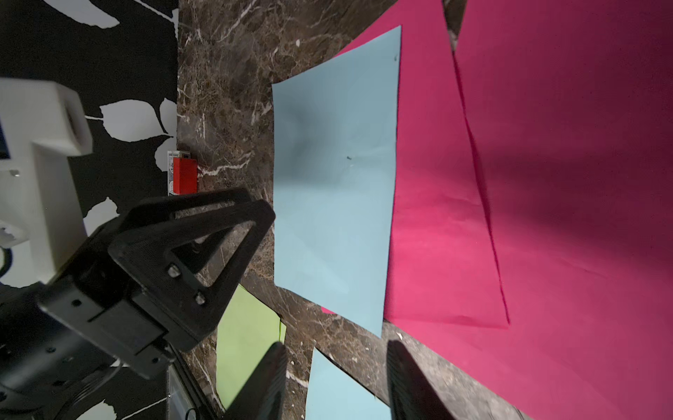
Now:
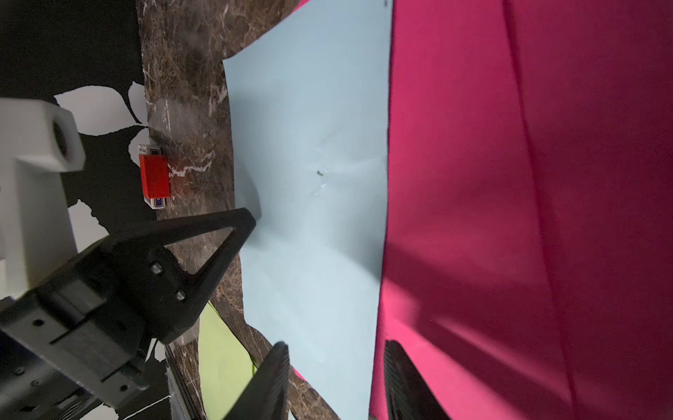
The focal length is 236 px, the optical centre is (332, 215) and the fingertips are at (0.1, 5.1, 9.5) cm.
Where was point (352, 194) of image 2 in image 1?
[371, 170]
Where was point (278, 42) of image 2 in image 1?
[321, 75]
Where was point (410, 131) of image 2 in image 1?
[410, 127]
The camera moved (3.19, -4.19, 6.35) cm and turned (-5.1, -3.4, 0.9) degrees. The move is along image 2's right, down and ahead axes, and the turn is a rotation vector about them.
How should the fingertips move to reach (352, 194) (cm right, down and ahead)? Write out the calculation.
In image 1: (371, 170)
Lens distortion: small
Corrected for the turn = (371, 170) rotated by (5.1, 3.4, -0.9) degrees = (386, 146)
Parallax in y = 146 − 194 = -48 px
Pixels from centre = 146 − 215 = -69 px
Depth = (focal length × move down − pixels from centre × move ahead) / parallax = (236 × (-4.19) − (-69) × 6.35) / (-48) = (-988.84 − (-438.15)) / (-48) = -550.69 / (-48) = 11.5 cm
Right of the camera = (x − centre x) × depth / focal length = (352 − 332) × 11.5 / 236 = 1.0 cm
Down from the camera = (y − centre y) × depth / focal length = (194 − 215) × 11.5 / 236 = -1.0 cm
Offset = (right, down, depth) − fingertips = (1.0, -1.0, 11.5) − (0.1, 5.1, 9.5) = (0.9, -6.1, 2.0) cm
Between the fingers? no
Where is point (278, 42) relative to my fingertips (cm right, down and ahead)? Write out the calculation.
In image 1: (321, 75)
Lens distortion: small
Corrected for the turn = (321, 75) rotated by (5.1, 3.4, -0.9) degrees = (332, 45)
Parallax in x = 332 − 278 = 54 px
Pixels from centre = 332 − 332 = 0 px
Depth = (focal length × move right − pixels from centre × move ahead) / parallax = (236 × 3.19 − 0 × 6.35) / 54 = (752.84 − 0) / 54 = 752.84 / 54 = 13.9 cm
Right of the camera ≈ -3.2 cm
Down from the camera ≈ -9.5 cm
Offset = (right, down, depth) − fingertips = (-3.2, -9.5, 13.9) − (0.1, 5.1, 9.5) = (-3.3, -14.6, 4.4) cm
Between the fingers? no
